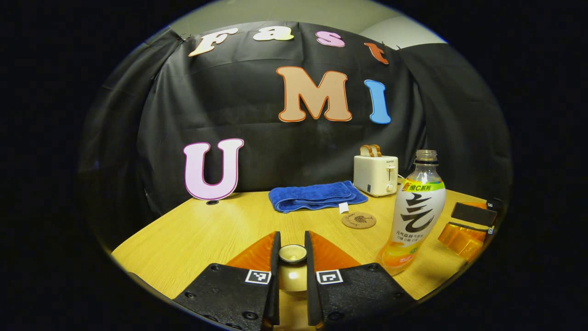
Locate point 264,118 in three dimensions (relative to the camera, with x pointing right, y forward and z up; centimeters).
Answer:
(-12.0, 58.7, 24.3)

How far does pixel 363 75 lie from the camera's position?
0.602m

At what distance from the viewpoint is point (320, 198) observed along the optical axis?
1.487 ft

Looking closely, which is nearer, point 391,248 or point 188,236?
point 391,248

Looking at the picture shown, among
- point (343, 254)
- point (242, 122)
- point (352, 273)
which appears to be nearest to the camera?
point (352, 273)

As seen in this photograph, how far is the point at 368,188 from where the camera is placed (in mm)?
495

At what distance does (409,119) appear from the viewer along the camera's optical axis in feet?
2.218

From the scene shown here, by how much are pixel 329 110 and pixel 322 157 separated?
0.252 metres

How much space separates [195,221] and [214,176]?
1.026ft

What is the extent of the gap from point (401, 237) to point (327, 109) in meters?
0.640

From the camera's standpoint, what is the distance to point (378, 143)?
0.667 metres

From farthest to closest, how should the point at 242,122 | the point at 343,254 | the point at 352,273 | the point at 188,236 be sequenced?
1. the point at 242,122
2. the point at 188,236
3. the point at 343,254
4. the point at 352,273

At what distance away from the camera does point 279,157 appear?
63.3 cm

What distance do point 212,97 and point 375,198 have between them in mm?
824

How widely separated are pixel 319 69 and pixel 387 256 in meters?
0.827

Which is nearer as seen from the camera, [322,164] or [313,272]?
[313,272]

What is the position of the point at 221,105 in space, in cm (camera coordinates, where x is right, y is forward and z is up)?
(-31.7, 54.3, 31.8)

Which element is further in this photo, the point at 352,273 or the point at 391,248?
the point at 391,248

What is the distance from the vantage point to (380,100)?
639mm

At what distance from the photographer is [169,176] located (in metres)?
0.509

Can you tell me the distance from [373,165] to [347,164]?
0.690 feet

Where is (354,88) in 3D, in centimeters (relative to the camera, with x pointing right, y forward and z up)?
(32.3, 61.1, 47.3)

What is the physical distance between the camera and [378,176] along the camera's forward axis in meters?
0.447
